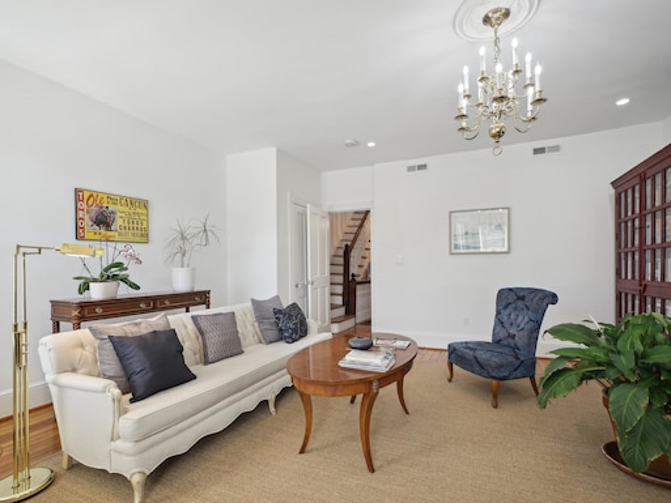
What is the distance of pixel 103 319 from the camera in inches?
116

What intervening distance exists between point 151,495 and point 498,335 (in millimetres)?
3113

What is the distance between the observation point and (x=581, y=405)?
9.21 ft

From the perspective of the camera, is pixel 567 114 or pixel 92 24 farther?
pixel 567 114

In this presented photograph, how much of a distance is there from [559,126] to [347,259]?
14.0 ft

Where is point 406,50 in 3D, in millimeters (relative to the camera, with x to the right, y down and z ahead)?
(522, -1487, 2571)

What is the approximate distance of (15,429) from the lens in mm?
1756

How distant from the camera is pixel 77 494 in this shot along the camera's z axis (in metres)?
1.76

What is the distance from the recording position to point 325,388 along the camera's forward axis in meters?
2.00

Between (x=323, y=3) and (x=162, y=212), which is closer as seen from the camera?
(x=323, y=3)

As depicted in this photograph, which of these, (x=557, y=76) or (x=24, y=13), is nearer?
(x=24, y=13)

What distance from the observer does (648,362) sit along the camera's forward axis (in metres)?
1.68

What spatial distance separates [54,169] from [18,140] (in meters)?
0.30

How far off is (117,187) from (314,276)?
9.07 feet

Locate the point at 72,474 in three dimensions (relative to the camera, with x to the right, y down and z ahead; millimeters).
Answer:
(-1504, 1281, 1933)

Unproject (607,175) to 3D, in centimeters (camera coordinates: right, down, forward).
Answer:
(330, -92, 418)

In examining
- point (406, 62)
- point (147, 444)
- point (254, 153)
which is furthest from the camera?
point (254, 153)

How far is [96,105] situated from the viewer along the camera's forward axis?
3369 mm

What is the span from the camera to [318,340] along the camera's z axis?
3402 mm

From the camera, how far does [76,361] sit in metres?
2.04

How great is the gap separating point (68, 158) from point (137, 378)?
2362mm

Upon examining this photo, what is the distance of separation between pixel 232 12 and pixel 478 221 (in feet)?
12.6

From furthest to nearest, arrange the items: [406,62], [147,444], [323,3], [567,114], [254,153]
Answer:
[254,153]
[567,114]
[406,62]
[323,3]
[147,444]
